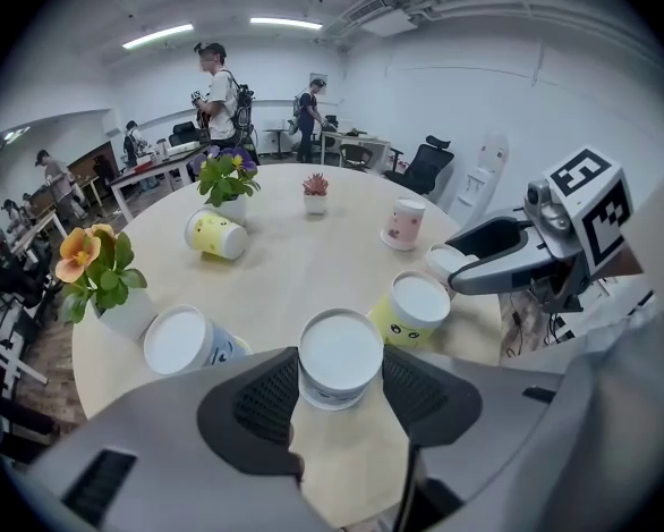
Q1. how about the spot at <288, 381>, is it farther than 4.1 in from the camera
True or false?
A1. false

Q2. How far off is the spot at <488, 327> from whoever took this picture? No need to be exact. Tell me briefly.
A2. 7 in, roughly.

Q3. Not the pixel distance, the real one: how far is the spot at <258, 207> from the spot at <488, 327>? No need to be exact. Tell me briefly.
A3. ~20 in

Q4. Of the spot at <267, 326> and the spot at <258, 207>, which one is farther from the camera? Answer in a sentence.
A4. The spot at <258, 207> is further.

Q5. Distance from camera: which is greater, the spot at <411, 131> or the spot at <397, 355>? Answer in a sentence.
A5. The spot at <411, 131> is deeper.

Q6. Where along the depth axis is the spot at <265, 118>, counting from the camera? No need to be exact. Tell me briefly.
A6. 127 in from the camera.

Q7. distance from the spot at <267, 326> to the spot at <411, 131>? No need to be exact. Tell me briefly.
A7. Close to 129 in.

